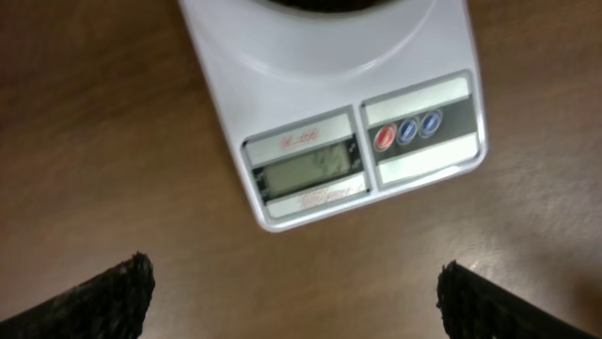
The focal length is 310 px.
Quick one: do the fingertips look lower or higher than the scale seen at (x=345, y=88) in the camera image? The fingertips are lower in the camera image.
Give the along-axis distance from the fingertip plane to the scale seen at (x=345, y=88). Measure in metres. It's 0.109 m.
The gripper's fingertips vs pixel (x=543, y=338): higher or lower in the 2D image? The gripper's fingertips are higher in the 2D image.
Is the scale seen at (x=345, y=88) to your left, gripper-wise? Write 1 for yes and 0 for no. 0
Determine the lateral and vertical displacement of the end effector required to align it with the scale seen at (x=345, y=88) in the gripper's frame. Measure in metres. It's 0.026 m to the right and 0.037 m up in the gripper's frame.
